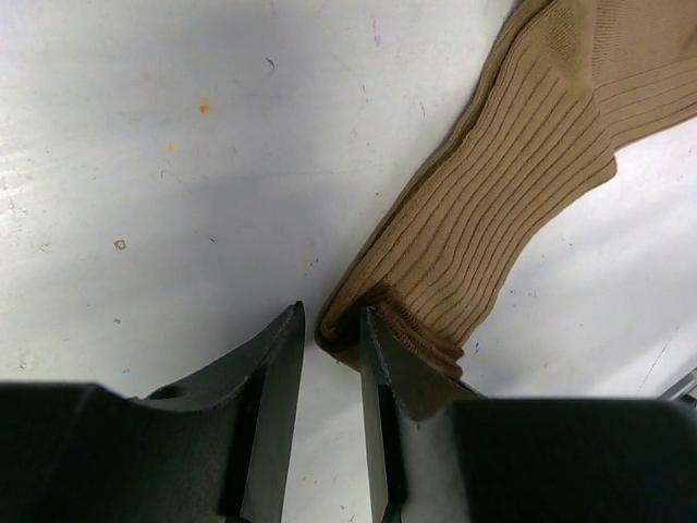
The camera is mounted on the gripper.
The range from the camera to the surface at (40,221) is 0.103 m.
Between the surface at (170,269) and the surface at (399,211), the object deeper in the scene is the surface at (399,211).
Seen from the camera, the surface at (520,260) lies at a depth of 0.210 m.
The distance between the camera and the surface at (588,50) comes out to 0.166 m.
Checking the surface at (68,306) against the surface at (511,267), the one with less depth is the surface at (68,306).
The real-world distance between the surface at (588,50) and the surface at (170,269) is approximately 0.175 m.
The real-world distance between the surface at (68,306) and the surface at (399,211) is approximately 0.108 m.
